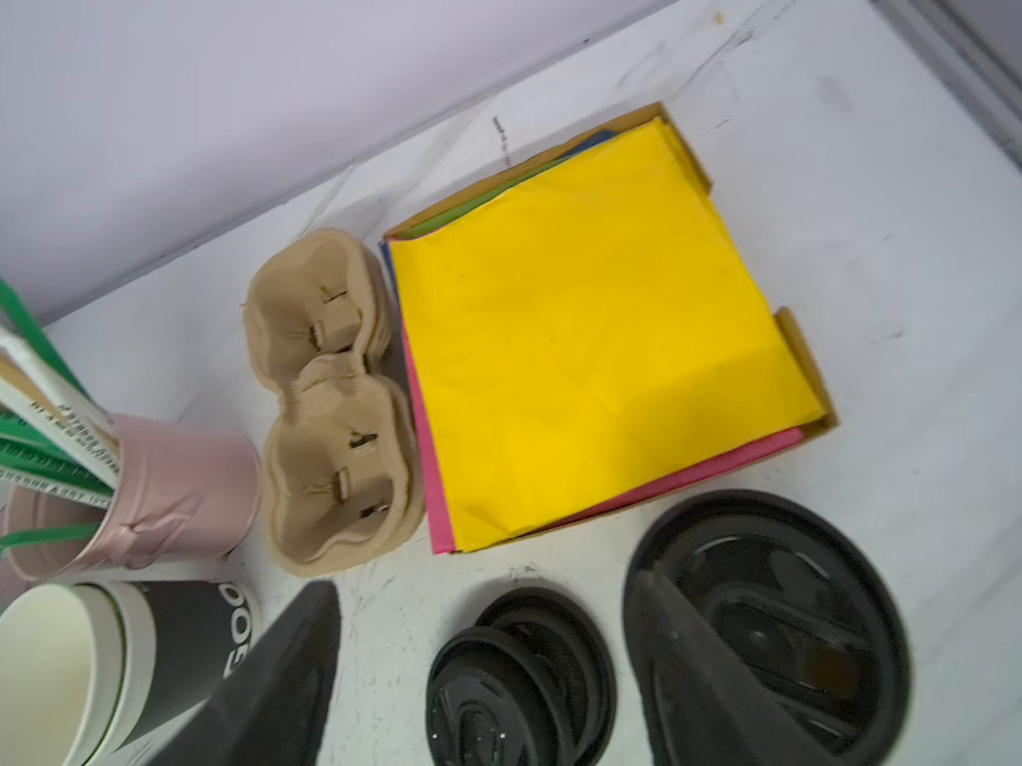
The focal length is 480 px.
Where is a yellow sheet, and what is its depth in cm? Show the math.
Location: (604, 357)
Edge pixels: (423, 391), (744, 266)
Size in the image = sqrt((744 - 423)**2 + (391 - 266)**2) = 344 px
Real size ~ 20.0 cm
Distance = focal length * real size / size in the image = 480 * 20.0 / 344 = 27.9 cm
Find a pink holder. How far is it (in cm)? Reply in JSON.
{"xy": [188, 493], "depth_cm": 31.4}
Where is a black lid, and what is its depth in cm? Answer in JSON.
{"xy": [783, 587], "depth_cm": 15.9}
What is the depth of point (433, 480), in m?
0.275
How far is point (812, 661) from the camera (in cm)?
15.3
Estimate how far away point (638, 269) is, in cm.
28.3
